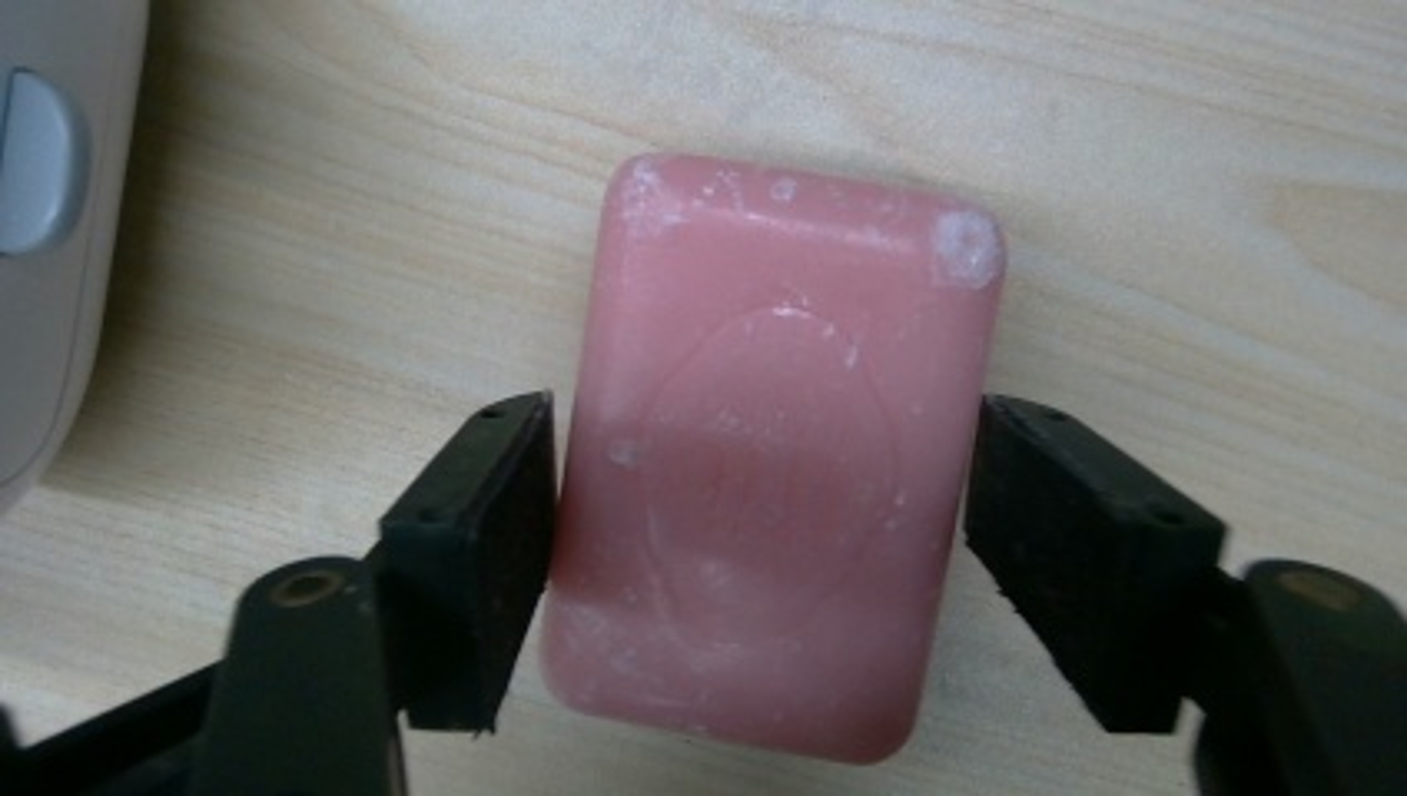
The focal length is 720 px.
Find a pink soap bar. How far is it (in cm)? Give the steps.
Position in the image: (771, 456)
Endpoints: (712, 734), (815, 176)
Apparent size = sqrt((815 - 712)^2 + (734 - 176)^2) = 567 px
Real size ≈ 6.7 cm
Depth = focal length * real size / apparent size = 720 * 6.7 / 567 = 8.5 cm
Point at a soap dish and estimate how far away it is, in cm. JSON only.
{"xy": [51, 213], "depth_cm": 9.2}
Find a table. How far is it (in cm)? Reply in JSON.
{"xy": [1163, 150], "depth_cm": 11.4}
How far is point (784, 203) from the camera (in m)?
0.082
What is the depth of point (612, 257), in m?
0.084
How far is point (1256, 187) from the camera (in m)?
0.114
